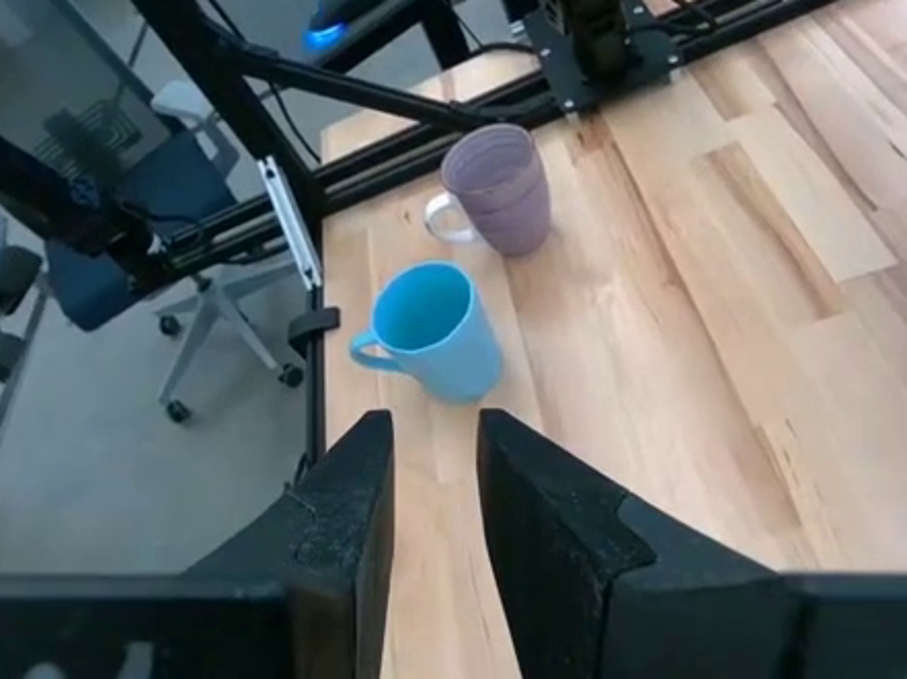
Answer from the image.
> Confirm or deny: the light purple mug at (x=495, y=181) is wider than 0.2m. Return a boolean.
false
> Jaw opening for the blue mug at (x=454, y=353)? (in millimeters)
112mm
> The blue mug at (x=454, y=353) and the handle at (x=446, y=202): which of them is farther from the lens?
the handle
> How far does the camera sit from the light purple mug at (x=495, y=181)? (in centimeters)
60.2cm
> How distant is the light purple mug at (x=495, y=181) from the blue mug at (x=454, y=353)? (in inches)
7.2in
